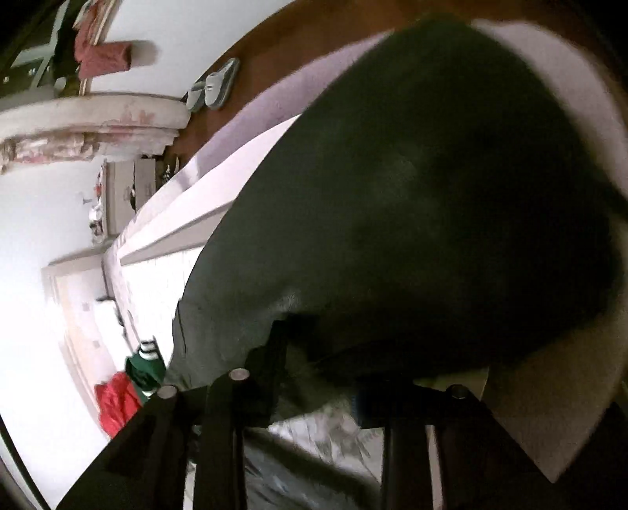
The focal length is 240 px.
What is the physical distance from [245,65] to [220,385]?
3.046 ft

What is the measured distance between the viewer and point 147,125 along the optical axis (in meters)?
0.896

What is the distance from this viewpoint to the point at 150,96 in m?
0.758

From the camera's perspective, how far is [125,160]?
101.5 cm

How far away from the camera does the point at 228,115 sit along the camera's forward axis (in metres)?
0.681

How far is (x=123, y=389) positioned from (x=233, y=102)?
128.3 centimetres

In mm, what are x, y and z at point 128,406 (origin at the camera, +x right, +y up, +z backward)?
(-837, -635, -708)

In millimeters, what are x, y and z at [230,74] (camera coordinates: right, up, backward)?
(-299, 698, -632)

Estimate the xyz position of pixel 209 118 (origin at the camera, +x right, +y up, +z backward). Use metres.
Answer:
(-0.398, 0.571, -0.741)

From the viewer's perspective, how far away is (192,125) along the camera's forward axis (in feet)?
2.673

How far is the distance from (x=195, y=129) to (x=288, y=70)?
0.509 m

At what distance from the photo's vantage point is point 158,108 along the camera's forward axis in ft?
2.802

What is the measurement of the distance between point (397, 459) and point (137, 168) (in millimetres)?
1506

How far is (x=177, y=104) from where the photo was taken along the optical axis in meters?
0.874

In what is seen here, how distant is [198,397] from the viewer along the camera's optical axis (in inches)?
2.63

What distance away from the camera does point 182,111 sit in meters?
0.867
